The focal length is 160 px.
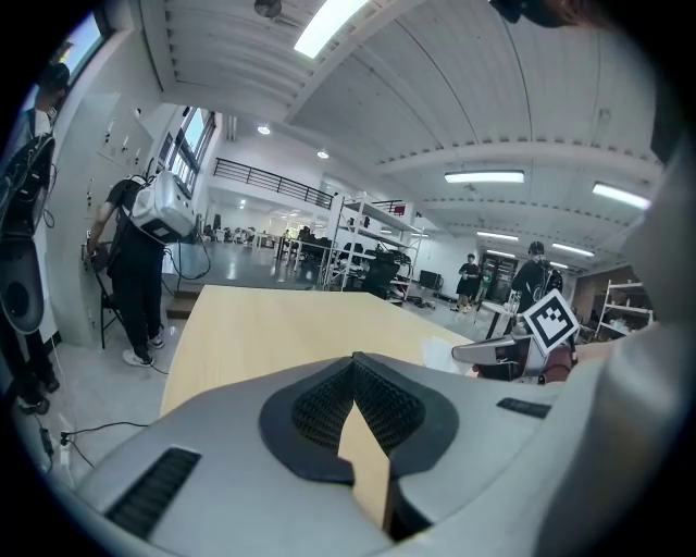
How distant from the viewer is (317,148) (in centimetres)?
221.0

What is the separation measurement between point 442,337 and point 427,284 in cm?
518.9

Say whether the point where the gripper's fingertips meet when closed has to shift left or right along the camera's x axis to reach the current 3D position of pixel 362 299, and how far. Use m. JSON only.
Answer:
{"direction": "right", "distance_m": 0.073}

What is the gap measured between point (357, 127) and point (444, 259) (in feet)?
15.506

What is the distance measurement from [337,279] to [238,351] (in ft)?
8.652

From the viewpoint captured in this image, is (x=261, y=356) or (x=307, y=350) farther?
(x=307, y=350)

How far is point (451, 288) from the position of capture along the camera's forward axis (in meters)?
4.976

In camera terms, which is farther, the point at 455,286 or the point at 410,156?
the point at 455,286

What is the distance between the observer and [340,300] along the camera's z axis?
0.886 metres

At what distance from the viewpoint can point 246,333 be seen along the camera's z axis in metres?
0.385

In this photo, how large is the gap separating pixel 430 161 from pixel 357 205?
133.7cm

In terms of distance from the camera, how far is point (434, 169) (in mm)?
2404

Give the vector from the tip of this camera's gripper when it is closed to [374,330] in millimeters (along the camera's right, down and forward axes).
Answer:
(90, 156, 514)

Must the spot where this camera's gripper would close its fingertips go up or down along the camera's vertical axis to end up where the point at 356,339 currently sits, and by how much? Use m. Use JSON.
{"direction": "down", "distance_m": 0.154}

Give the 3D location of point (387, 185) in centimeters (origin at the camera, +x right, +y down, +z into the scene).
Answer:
(82.5, -199.1, 325.1)

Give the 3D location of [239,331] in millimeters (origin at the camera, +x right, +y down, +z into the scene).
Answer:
(-296, 147, 384)

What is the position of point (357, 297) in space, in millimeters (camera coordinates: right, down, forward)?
(48, 129, 1025)

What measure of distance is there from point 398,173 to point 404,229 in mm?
1194

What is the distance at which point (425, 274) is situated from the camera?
5.342 metres

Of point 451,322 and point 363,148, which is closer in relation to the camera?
point 363,148

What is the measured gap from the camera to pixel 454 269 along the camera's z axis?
4.936 metres

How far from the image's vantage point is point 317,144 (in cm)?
208.8

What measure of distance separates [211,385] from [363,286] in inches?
94.67

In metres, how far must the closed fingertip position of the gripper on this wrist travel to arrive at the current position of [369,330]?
0.530

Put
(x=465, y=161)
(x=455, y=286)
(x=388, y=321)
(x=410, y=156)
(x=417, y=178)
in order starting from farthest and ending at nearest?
(x=455, y=286) > (x=417, y=178) > (x=410, y=156) > (x=465, y=161) > (x=388, y=321)

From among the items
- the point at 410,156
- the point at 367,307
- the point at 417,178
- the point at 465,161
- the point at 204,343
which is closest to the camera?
the point at 204,343

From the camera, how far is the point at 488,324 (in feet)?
11.342
